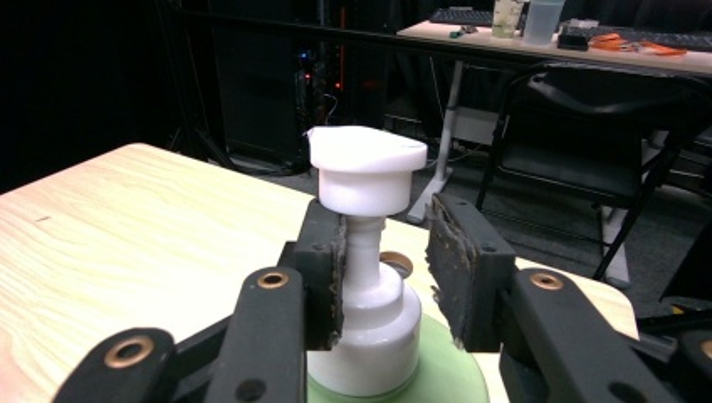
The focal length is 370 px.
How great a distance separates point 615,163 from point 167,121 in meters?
1.77

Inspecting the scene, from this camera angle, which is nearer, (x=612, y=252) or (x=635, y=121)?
(x=635, y=121)

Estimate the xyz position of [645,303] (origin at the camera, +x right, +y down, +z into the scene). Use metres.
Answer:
(0.969, 0.341, 1.208)

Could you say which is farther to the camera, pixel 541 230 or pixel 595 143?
pixel 541 230

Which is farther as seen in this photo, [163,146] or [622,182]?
[163,146]

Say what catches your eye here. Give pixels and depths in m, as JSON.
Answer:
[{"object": "black chair", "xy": [605, 143], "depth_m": 1.133}]

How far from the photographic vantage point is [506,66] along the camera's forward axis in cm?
91.5

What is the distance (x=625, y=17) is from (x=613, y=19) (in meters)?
0.04

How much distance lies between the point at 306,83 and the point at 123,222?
153.3 cm

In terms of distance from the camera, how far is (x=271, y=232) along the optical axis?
47.4cm

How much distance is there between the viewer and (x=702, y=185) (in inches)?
66.41

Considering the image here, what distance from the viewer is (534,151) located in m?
1.14

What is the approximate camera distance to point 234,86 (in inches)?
67.43

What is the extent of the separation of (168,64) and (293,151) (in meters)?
0.65

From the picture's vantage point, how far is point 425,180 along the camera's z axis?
188.5 centimetres

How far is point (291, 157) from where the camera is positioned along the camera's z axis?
183.4 cm

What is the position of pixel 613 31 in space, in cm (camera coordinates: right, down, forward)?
(82.2, -54.1, 115.2)

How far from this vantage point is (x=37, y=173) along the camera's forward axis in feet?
4.04
